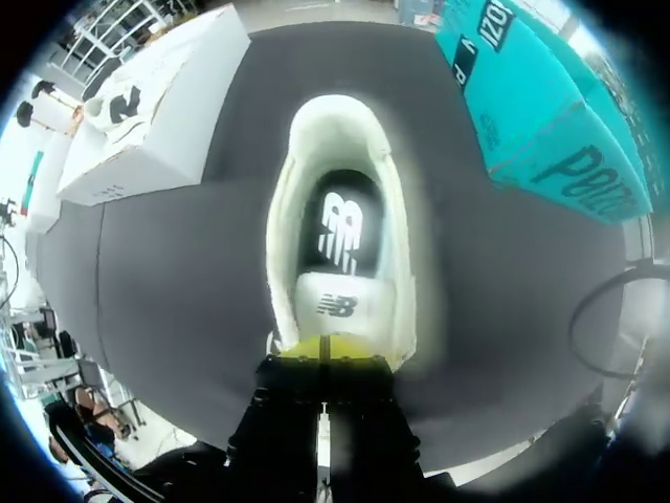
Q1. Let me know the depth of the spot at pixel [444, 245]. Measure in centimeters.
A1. 18.9 cm

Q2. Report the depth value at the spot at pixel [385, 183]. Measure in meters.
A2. 0.115 m

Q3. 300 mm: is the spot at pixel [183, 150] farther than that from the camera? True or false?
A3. False

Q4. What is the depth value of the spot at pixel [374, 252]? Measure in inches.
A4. 6.0 in

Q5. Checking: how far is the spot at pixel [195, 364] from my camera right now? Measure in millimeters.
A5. 205 mm

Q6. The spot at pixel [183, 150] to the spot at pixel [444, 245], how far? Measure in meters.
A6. 0.274 m

